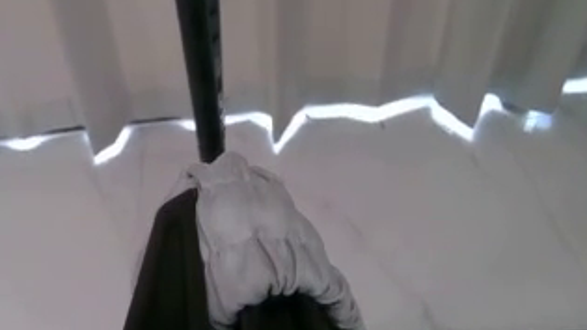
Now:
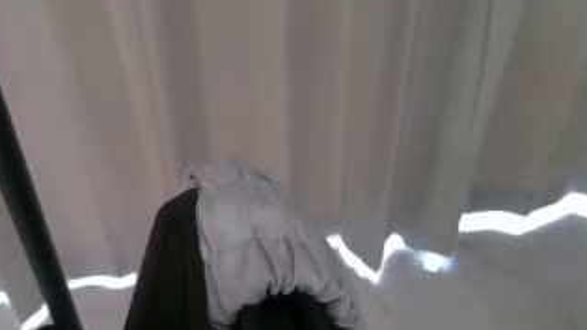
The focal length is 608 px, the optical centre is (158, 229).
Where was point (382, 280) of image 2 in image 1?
[477, 137]
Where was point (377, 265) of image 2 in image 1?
[472, 122]
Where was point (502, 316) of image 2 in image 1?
out of view
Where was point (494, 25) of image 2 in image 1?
out of view
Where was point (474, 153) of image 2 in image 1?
out of view
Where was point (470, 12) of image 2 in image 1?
out of view
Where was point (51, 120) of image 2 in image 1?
out of view
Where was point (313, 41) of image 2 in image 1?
out of view
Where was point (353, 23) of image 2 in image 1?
out of view
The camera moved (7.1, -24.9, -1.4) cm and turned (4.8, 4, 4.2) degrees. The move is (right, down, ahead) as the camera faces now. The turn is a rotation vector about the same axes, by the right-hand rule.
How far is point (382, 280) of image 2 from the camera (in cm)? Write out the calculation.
Match in image 1: (477, 137)
Lens distortion: small
Without the rotation = (477, 137) rotated by (-4.8, -4, -4.2) degrees = (416, 170)
Parallax in y = 170 - 280 = -110 px
Pixels from centre = 170 - 229 = -59 px
Depth = (focal length * move down - pixels from centre * move ahead) / parallax = (608 * (-24.9) - (-59) * (-1.4)) / (-110) = (-15139.2 - 82.6) / (-110) = -15221.8 / (-110) = 138.4 cm
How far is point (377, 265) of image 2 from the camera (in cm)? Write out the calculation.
Match in image 1: (472, 122)
Lens distortion: small
Without the rotation = (472, 122) rotated by (-4.8, -4, -4.2) degrees = (410, 156)
Parallax in y = 156 - 265 = -109 px
Pixels from centre = 156 - 229 = -73 px
Depth = (focal length * move down - pixels from centre * move ahead) / parallax = (608 * (-24.9) - (-73) * (-1.4)) / (-109) = (-15139.2 - 102.2) / (-109) = -15241.4 / (-109) = 139.8 cm
